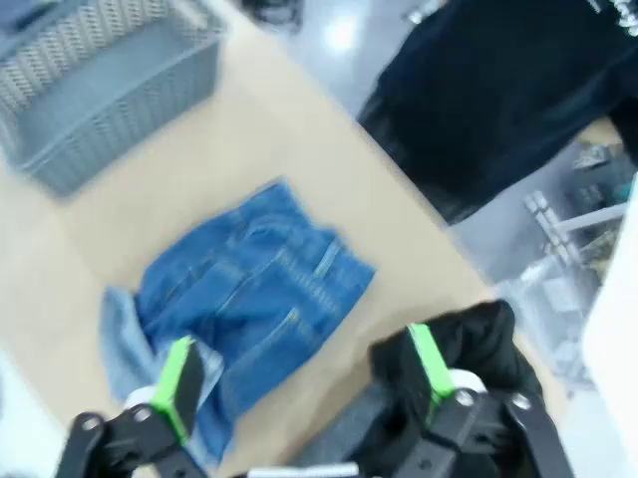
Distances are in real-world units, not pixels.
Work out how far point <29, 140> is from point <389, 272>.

Estimated: 56.8 centimetres.

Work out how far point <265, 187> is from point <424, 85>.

Estimated: 31.9 centimetres.

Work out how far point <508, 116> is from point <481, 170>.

Estimated: 12.4 centimetres.

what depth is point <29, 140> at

Close to 39.8 centimetres.

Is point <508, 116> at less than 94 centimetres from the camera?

yes

